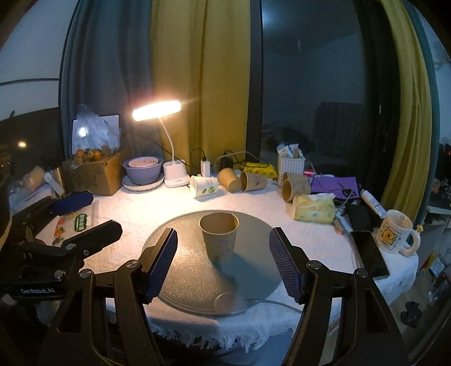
- Suppose we store range-from-camera for the brown paper cup and the lit desk lamp. Which gets the minimum of the two ranges, the lit desk lamp or the brown paper cup?
- the brown paper cup
- Tearing strips off a print of this image starting at its bottom, which of the lit desk lamp or the brown paper cup is torn away first?
- the brown paper cup
- If you slide a card upward over the picture from the bottom, which of the brown paper cup or the lit desk lamp disappears later?
- the lit desk lamp
